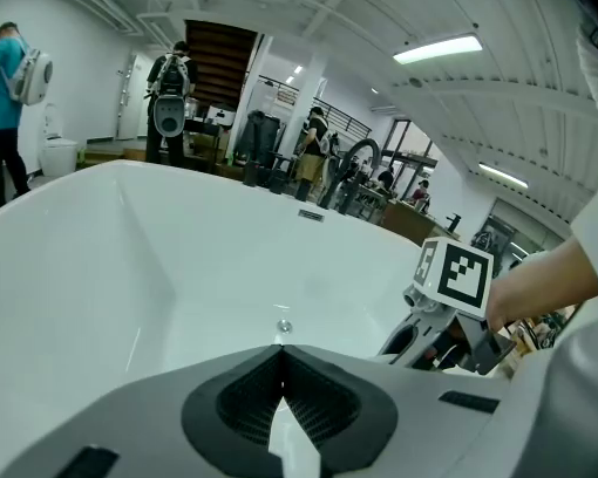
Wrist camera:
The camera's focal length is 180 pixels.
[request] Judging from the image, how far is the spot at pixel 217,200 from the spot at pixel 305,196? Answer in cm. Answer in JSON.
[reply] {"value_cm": 31.4}
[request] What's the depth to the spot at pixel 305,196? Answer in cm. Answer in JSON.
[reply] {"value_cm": 66.3}
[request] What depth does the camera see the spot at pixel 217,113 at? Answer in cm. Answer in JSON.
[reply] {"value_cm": 291.1}
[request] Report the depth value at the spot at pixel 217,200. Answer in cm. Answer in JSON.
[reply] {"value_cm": 53.6}
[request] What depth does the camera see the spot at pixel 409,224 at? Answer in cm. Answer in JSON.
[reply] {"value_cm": 145.6}
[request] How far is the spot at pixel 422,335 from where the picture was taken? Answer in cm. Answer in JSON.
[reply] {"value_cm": 15.9}
